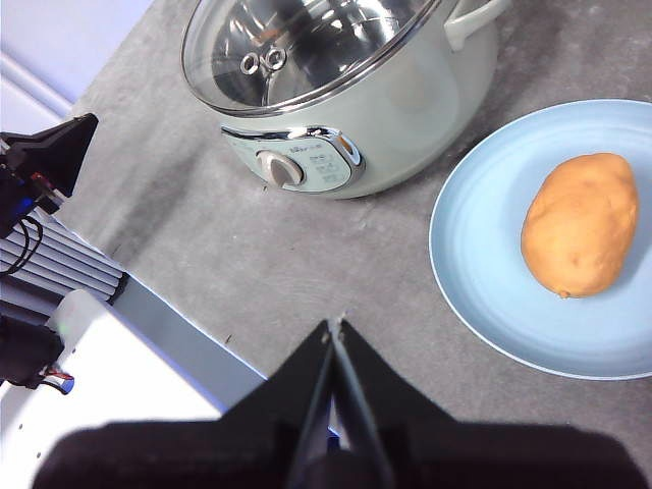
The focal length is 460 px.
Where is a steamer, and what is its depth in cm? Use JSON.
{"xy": [408, 92], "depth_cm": 31.4}
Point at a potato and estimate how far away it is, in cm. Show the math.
Position in the image: (581, 225)
Edge pixels: (557, 293), (604, 153)
Span in the image = √((604 - 557)² + (293 - 153)²) = 148 px
Physical span ≈ 9.1 cm
Distance = focal length · physical span / span in the image = 460 · 9.1 / 148 = 28.3 cm
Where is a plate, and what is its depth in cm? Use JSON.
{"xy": [479, 276], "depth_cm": 33.6}
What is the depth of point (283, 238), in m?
0.441
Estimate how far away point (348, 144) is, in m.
0.328
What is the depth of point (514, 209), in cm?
34.7
